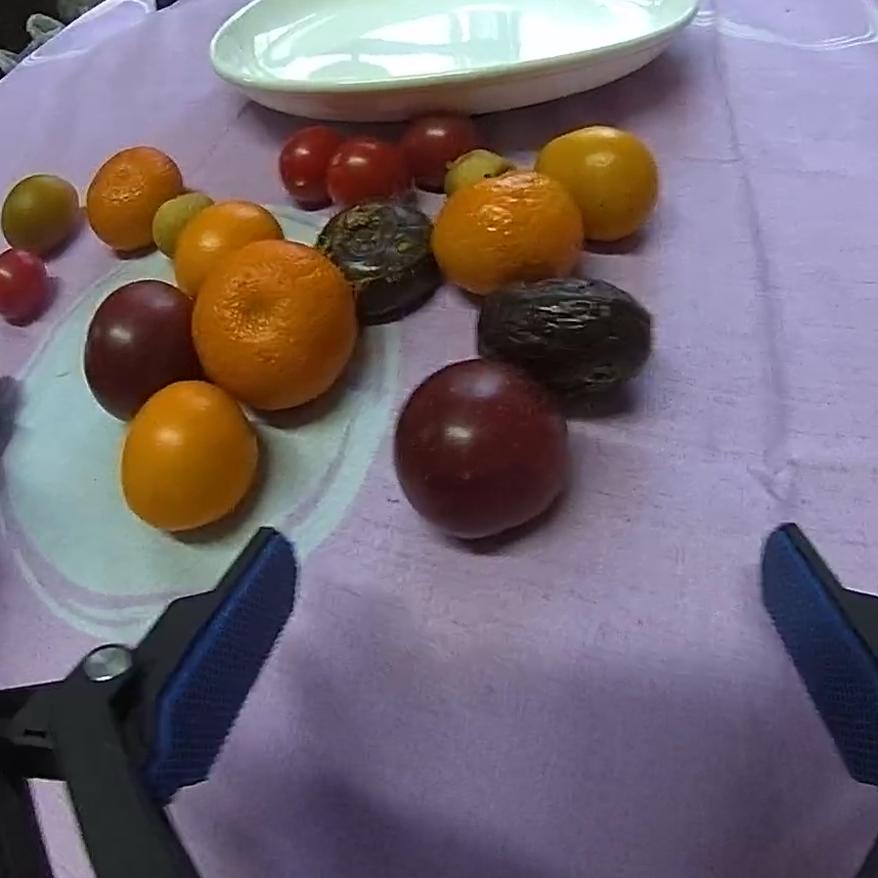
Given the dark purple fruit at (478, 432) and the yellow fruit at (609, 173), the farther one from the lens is the yellow fruit.
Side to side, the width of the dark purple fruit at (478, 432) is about 36 millimetres.
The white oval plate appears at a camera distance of 320 millimetres.
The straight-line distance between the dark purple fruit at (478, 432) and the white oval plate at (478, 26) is 283 millimetres.
